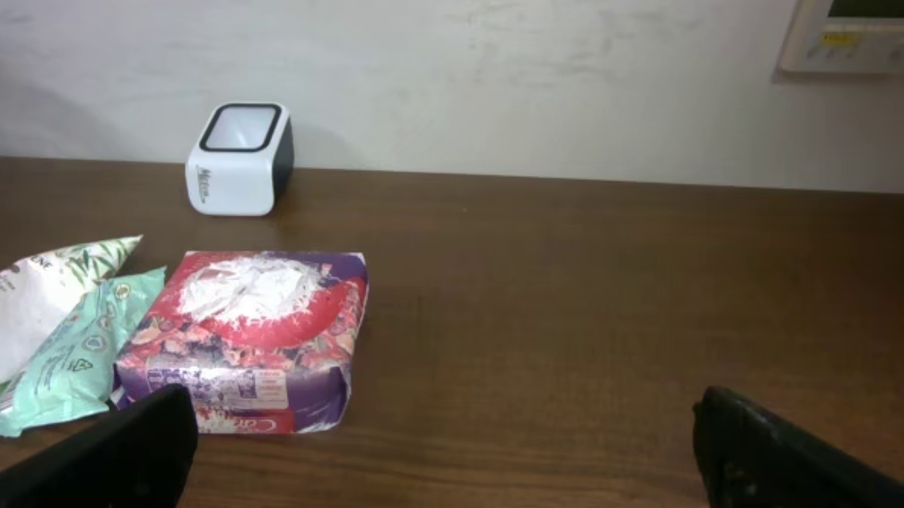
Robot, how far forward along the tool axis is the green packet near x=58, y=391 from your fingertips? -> Roughly 13.8 centimetres.
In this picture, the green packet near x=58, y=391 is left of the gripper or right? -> For the green packet near x=58, y=391, it's left.
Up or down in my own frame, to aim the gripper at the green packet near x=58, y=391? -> Move the gripper down.
